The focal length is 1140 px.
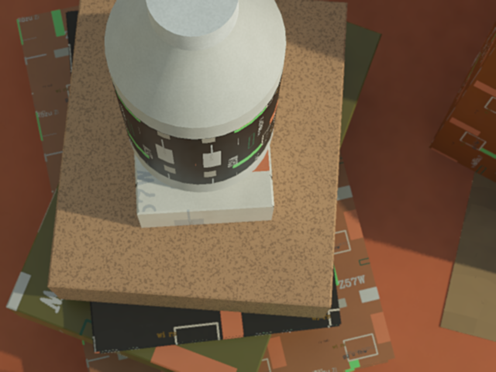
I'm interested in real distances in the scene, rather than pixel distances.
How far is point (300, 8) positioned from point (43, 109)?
16.6cm

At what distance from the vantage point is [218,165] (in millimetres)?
454

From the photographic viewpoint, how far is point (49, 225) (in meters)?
0.58

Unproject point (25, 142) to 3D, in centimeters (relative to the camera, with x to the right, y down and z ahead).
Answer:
(-12.7, -2.5, 65.3)

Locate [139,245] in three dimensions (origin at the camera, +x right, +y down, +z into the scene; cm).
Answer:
(-5.0, 2.7, 52.1)

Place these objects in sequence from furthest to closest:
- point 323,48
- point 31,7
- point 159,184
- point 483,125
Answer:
1. point 31,7
2. point 483,125
3. point 323,48
4. point 159,184

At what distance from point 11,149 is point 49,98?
1.67 inches

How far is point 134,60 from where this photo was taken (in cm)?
39.1

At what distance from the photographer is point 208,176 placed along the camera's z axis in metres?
0.47

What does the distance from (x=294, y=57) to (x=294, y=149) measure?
0.149ft

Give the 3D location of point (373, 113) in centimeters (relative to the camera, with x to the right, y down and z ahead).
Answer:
(7.3, -4.2, 66.2)

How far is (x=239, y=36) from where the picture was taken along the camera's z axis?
38.4 cm

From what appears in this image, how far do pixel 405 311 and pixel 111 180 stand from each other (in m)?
0.20

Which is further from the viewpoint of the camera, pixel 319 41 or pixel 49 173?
pixel 49 173

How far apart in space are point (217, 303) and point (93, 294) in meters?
0.06

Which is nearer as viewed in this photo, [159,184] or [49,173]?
[159,184]

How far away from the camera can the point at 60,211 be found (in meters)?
0.52

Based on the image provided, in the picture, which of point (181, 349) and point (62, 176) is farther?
point (181, 349)

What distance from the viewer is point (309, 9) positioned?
55.0 centimetres

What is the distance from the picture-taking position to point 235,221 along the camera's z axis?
0.52 meters

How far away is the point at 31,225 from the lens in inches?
25.28

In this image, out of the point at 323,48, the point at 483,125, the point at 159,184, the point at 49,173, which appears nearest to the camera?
the point at 159,184

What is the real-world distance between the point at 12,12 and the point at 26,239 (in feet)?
0.45
